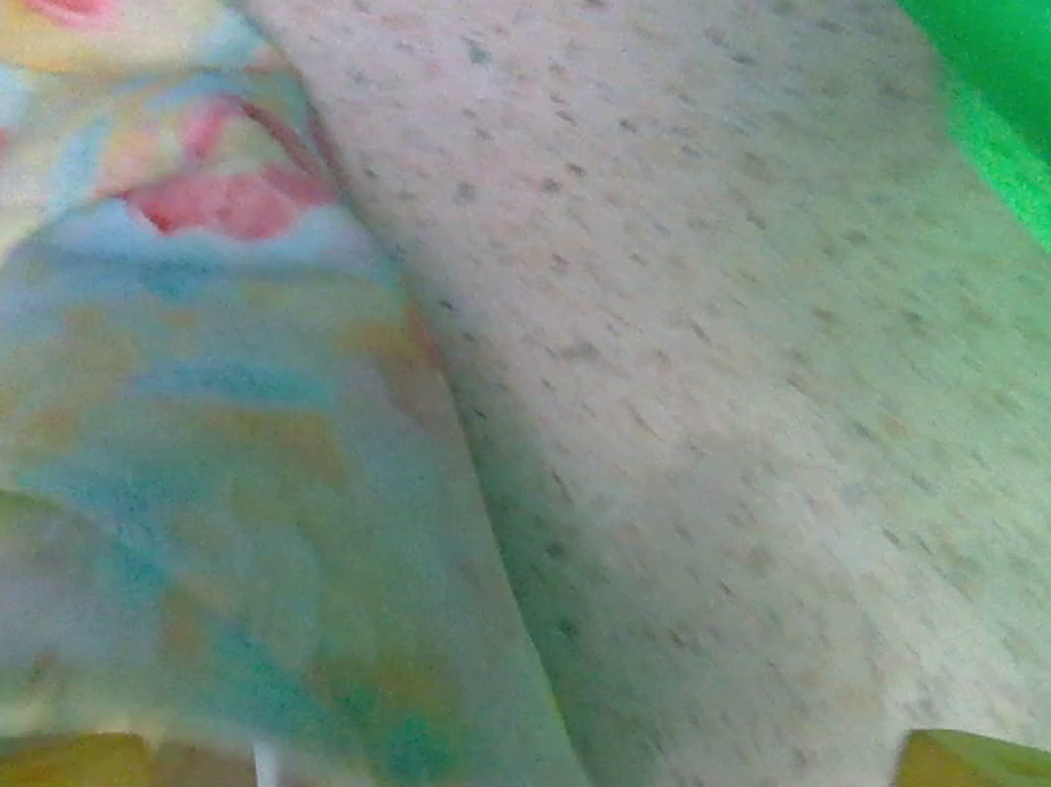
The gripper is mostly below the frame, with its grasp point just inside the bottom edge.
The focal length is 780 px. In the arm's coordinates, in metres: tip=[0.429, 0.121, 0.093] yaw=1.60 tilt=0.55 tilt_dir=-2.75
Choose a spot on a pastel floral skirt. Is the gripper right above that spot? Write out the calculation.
Pastel floral skirt: pixel (183, 524)
Where the gripper would land: (599, 657)
Gap right in the image ≈ -0.048 m
Gap up in the image ≈ 0.030 m
Image right, in the arm's axes = (cos(yaw), sin(yaw)) = (cos(1.60), sin(1.60)) = (-0.029, 1.000)
Image up, in the arm's axes = (-sin(yaw), cos(yaw)) = (-1.000, -0.029)
Move = gap right × image right + gap up × image up = -0.048 × (-0.029, 1.000) + 0.030 × (-1.000, -0.029) = (-0.029, -0.049) m
Target = tip + move = (0.429, 0.121) + (-0.029, -0.049) = (0.400, 0.072) m
Length of the move = √((-0.029)² + (-0.049)²) = 0.057 m
Lined up (within 0.02 m)? 0.057 ≥ 0.02, so no
